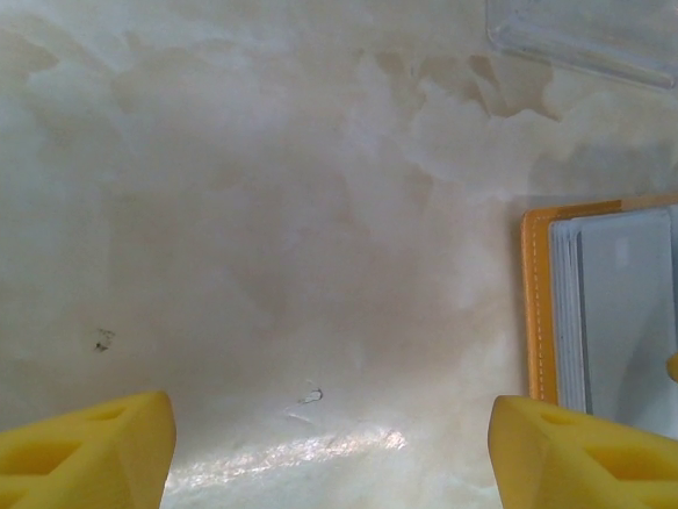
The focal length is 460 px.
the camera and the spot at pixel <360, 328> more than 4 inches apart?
Yes.
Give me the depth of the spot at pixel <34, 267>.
It's roughly 3.9 inches from the lens.
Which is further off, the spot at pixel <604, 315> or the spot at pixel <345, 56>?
That would be the spot at pixel <604, 315>.
